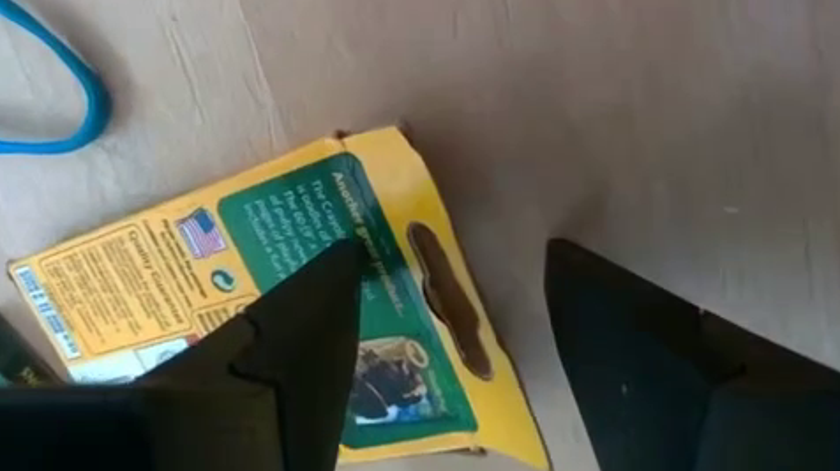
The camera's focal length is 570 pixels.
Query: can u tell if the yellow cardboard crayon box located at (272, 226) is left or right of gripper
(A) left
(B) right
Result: (A)
